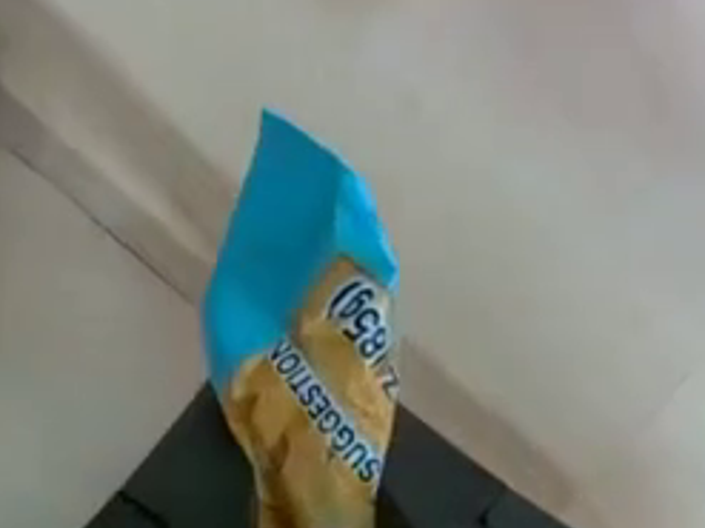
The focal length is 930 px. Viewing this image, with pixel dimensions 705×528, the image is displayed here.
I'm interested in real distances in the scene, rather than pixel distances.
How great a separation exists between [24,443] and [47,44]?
0.07 m

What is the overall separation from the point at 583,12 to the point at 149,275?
88 mm

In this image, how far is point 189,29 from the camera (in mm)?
157

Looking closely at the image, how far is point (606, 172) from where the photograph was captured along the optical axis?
6.75 inches

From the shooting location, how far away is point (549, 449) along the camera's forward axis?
17.3 centimetres

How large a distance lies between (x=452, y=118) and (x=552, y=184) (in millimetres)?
21

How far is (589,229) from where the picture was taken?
17.2 centimetres

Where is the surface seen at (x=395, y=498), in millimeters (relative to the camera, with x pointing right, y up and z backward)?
(3, -19, -75)

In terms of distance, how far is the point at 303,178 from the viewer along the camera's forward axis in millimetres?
96

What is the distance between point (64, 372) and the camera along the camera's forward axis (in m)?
0.16

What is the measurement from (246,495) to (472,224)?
0.10m

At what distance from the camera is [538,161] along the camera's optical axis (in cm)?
16.9

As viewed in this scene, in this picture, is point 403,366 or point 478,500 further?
point 403,366

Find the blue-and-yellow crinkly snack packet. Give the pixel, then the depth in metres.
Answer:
(301, 378), 0.085 metres

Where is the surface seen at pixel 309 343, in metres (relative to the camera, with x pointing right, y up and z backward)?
(-0.004, -0.007, -0.087)

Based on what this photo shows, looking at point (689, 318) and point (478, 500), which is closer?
point (478, 500)

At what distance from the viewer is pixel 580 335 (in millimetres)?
173
